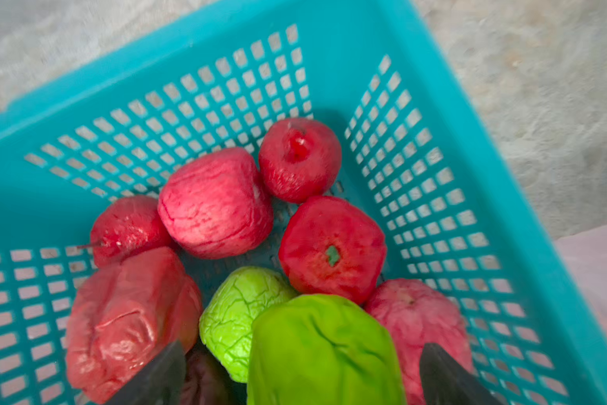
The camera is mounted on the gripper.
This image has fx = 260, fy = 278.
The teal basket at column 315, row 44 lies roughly 15 cm from the fingertips.
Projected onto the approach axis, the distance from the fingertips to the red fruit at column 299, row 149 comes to 11 cm.
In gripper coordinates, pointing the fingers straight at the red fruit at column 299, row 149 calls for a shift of 1 cm to the left and 4 cm up.
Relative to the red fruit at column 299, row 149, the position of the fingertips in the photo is lower.
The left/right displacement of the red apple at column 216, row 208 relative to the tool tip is 6 cm to the left.
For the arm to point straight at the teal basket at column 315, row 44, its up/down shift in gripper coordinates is 10 cm up.
